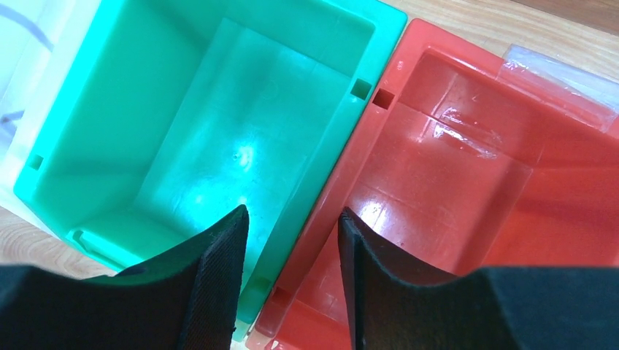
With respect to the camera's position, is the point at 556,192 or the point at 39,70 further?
the point at 39,70

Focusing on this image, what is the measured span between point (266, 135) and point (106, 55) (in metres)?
0.096

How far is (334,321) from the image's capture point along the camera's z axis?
201 mm

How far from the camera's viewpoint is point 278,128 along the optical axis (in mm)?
204

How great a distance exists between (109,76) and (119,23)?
2.4cm

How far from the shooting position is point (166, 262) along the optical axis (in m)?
0.081

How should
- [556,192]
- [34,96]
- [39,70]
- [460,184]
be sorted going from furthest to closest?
[39,70] → [460,184] → [556,192] → [34,96]

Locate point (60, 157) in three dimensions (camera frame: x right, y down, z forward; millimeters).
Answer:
(-111, -7, 140)

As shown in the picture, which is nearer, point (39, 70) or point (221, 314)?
point (221, 314)

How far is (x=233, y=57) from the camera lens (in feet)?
0.674

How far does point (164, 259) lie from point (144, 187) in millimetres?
146

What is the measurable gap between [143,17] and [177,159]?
0.091m

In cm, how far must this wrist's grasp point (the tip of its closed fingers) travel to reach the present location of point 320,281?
7.4

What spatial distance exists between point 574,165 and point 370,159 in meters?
0.103

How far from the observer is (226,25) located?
0.205m

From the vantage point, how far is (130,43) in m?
0.145

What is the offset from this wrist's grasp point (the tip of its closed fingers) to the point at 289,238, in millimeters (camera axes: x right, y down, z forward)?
(-1, 7, -22)

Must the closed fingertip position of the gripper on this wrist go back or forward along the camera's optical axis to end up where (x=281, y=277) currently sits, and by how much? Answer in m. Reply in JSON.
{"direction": "back", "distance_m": 0.022}

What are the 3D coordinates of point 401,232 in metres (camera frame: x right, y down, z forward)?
(0.060, 0.038, 0.197)

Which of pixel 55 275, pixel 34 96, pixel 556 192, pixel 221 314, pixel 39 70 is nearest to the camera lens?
pixel 55 275

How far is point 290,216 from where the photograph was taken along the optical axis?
127 millimetres

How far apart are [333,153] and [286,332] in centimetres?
10.5

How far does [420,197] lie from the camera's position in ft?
0.644

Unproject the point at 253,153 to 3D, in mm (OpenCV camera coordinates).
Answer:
(-35, -13, 206)

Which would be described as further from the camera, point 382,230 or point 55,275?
point 382,230

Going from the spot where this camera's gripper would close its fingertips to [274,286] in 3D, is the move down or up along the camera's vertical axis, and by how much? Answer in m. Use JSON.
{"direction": "down", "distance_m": 0.027}

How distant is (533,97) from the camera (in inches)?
4.68
